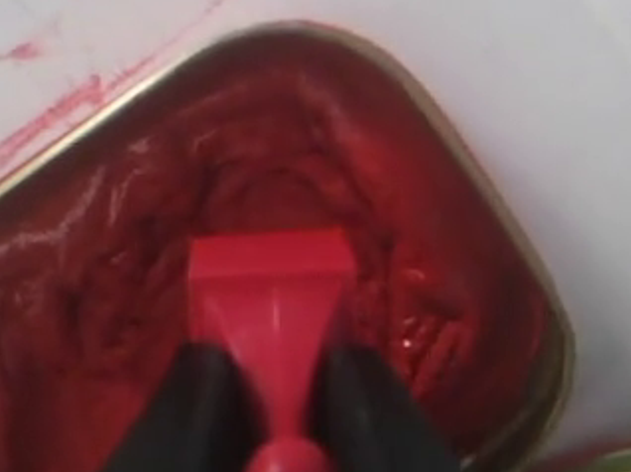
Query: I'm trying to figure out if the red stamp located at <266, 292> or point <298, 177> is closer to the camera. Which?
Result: red stamp located at <266, 292>
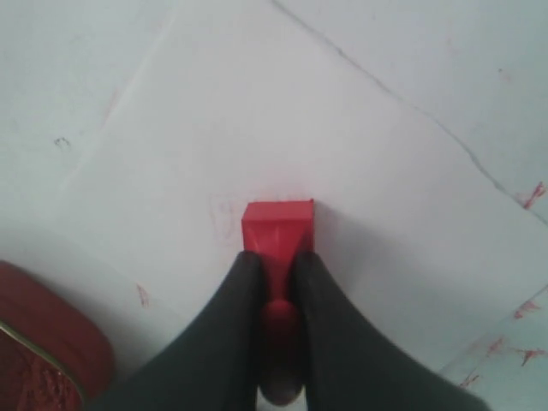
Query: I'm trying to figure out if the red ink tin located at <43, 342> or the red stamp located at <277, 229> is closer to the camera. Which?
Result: red stamp
